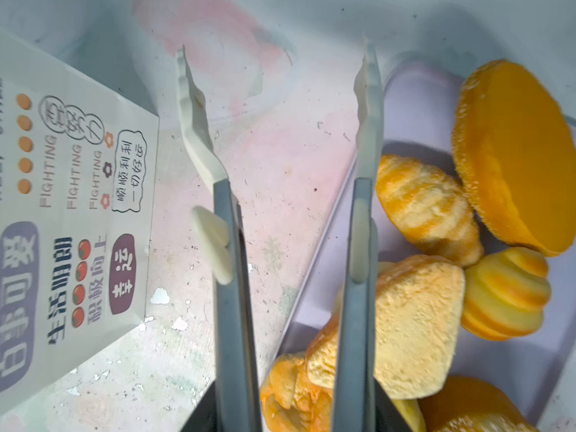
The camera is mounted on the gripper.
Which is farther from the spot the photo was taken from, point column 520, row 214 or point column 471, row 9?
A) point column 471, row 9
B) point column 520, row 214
A)

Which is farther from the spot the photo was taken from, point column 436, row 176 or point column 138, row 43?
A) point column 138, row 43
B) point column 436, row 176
A)

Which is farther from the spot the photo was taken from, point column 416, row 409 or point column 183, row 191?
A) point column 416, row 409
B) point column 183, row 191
B)

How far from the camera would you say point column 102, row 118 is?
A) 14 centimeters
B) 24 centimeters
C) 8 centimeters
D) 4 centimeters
B)

